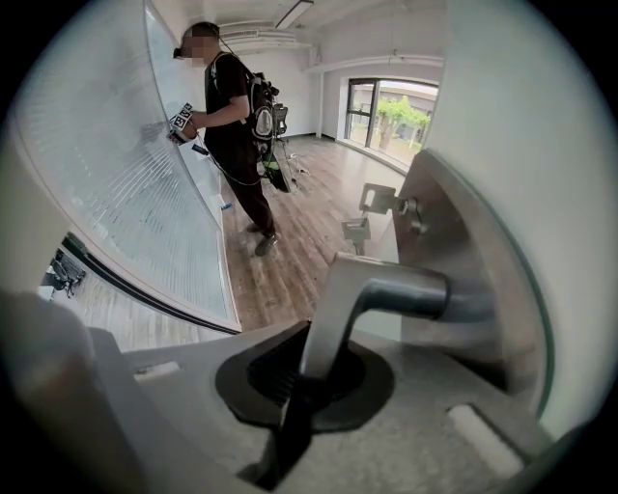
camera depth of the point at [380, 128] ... 2.659 meters
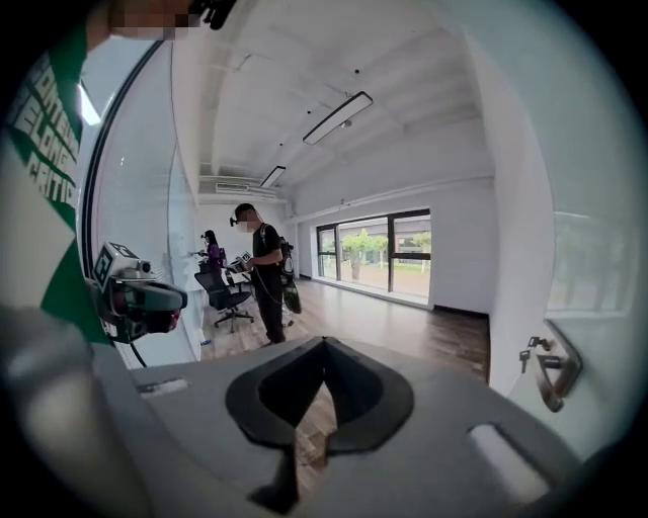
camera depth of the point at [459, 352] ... 1.223 meters
